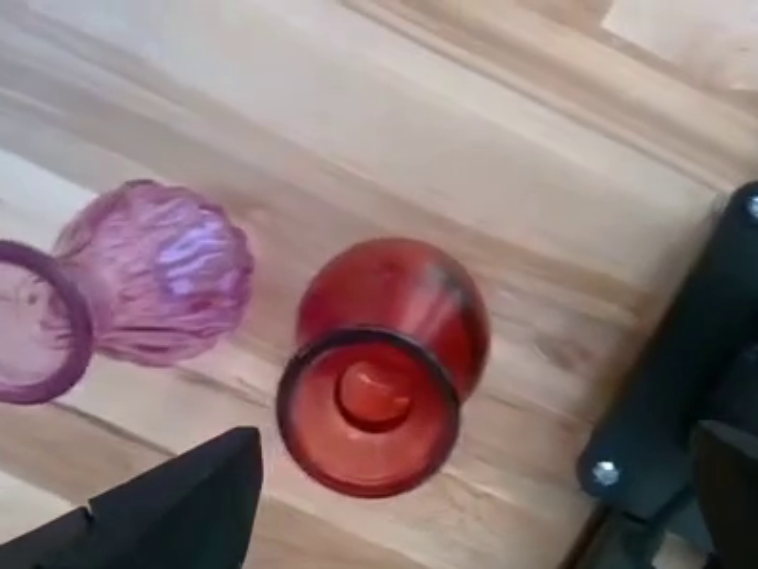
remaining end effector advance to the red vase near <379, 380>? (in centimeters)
About 3.8 centimeters.

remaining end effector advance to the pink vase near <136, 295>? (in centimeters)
About 7.0 centimeters.

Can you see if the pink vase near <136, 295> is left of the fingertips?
Yes.

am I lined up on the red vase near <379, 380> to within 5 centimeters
Yes.

